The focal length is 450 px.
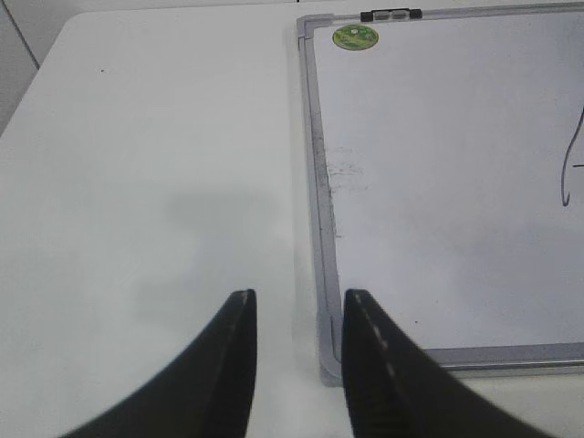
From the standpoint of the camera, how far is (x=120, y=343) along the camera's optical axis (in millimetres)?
325

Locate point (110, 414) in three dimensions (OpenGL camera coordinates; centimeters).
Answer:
(-2.6, -3.1, -6.6)

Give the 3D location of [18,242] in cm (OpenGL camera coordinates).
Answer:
(-23.4, -3.3, -38.8)

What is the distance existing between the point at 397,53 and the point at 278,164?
21.8cm

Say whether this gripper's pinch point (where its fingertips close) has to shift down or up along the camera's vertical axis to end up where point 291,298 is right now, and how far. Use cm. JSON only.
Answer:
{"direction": "down", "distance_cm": 3.7}

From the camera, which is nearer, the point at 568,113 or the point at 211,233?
the point at 211,233

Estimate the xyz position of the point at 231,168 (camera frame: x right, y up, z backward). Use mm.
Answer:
(-58, 34, -431)

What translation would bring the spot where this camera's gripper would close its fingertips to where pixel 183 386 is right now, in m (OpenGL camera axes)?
(-0.020, 0.006, 0.046)

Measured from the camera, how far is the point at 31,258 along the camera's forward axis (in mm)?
376

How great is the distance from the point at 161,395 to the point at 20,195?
42.2 cm

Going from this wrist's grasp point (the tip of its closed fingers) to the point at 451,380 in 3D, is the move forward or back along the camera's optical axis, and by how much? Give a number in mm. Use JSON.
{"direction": "back", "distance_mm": 42}

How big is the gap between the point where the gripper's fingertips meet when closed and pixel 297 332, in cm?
21.1

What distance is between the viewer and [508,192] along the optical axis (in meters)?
0.391

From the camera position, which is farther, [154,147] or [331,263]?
[154,147]

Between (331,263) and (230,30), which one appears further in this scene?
(230,30)

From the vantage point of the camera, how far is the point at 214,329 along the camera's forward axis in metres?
0.094

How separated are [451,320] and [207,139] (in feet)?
0.933

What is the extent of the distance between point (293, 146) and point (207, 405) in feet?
1.269

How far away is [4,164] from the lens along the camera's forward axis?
44.9 cm

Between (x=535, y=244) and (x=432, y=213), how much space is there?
8.1 centimetres

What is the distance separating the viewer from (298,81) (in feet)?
1.678

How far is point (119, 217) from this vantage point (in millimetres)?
399

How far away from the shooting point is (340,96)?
486 millimetres

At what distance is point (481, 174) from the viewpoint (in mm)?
405

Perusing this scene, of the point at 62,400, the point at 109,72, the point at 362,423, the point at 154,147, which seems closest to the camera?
the point at 362,423

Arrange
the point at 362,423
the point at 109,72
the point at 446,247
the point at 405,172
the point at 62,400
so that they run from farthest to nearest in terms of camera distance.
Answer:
the point at 109,72 > the point at 405,172 > the point at 446,247 > the point at 62,400 > the point at 362,423

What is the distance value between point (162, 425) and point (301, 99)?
1.487ft
